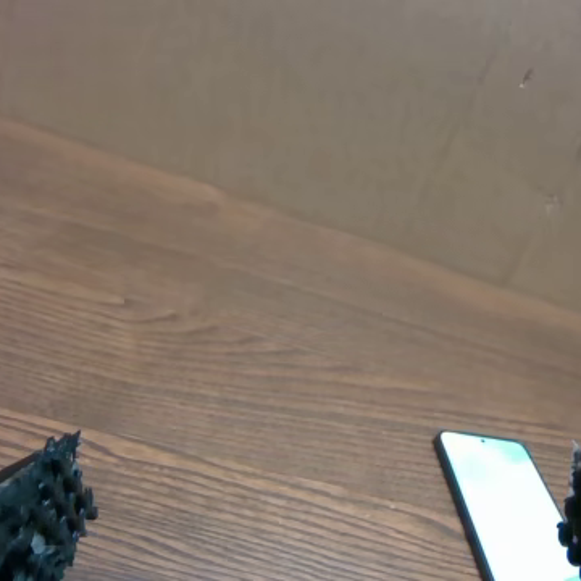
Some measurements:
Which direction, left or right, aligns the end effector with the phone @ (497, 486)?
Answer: Right.
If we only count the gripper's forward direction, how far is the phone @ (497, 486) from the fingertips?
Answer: 7.3 in or so.
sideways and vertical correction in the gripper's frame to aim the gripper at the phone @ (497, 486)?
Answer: It's 4.4 in to the right and 7.8 in down.
